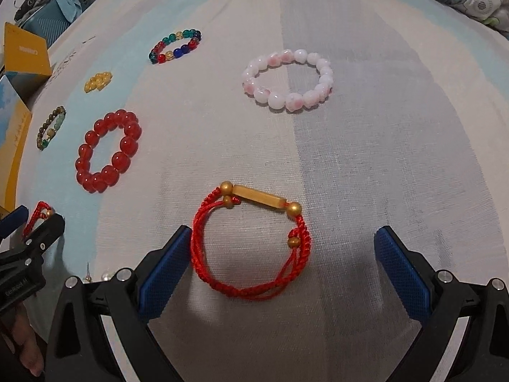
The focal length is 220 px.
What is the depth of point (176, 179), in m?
0.12
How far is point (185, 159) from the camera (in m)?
0.13
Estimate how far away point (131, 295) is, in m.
0.05
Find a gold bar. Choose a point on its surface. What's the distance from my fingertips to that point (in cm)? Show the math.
Where the fingertips would meet: at (289, 228), depth ≈ 12.9 cm
Gold bar: at (258, 196), depth ≈ 11.0 cm
Ahead = object depth - fingertip depth = 11.0 - 12.9 = -1.9 cm
Right of the fingertips ≈ -1.6 cm
Down from the fingertips ≈ -2.2 cm
Straight-line distance = sqrt(ahead^2 + right^2 + down^2) = sqrt((-1.9)^2 + (-1.6)^2 + (-2.2)^2) = 3.3 cm
